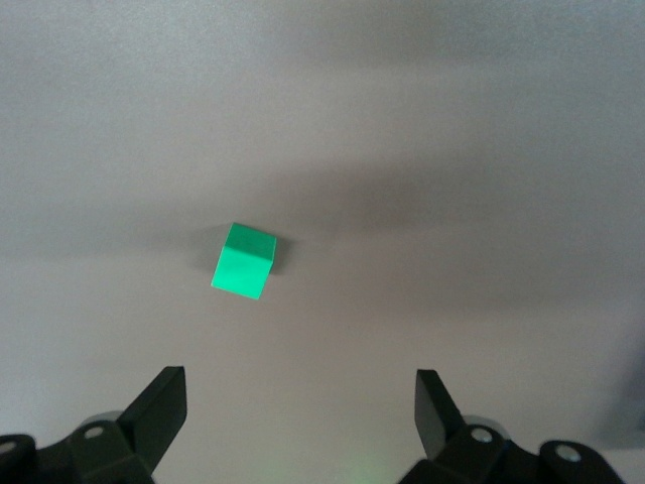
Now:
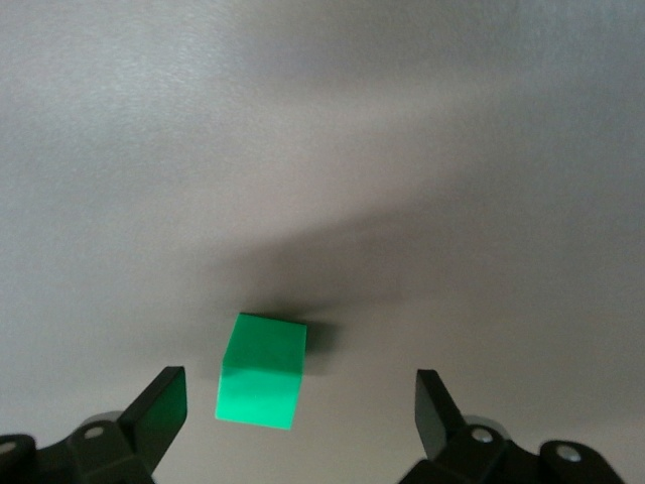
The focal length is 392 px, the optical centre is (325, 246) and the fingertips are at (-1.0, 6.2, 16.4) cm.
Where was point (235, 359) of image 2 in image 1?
[231, 248]
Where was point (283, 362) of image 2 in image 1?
[261, 253]
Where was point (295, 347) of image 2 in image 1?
[269, 247]
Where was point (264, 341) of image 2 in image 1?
[249, 241]
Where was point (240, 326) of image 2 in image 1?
[233, 230]
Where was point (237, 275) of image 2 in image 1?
[238, 196]
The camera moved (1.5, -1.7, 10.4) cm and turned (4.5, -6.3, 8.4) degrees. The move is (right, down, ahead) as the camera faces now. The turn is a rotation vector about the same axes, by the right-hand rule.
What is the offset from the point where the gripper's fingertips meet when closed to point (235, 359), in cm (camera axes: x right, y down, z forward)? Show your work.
In image 1: (231, 248)
Lens distortion: small
Without the rotation = (231, 248) rotated by (-4.5, 6.3, -8.4) degrees = (279, 289)
Shift in y = 289 - 359 = -70 px
Pixels from centre = 289 - 246 = 43 px
Depth = (focal length * move down - pixels from centre * move ahead) / shift = (392 * (-1.7) - 43 * 10.4) / (-70) = (-666.4 - 447.2) / (-70) = -1113.6 / (-70) = 15.9 cm
Right of the camera = (x - centre x) * depth / focal length = (235 - 325) * 15.9 / 392 = -3.7 cm
Down from the camera = (y - centre y) * depth / focal length = (359 - 246) * 15.9 / 392 = 4.6 cm
Offset = (right, down, depth) - fingertips = (-3.7, 4.6, 15.9) - (-1.0, 6.2, 16.4) = (-2.7, -1.6, -0.5) cm
Between the fingers? maybe
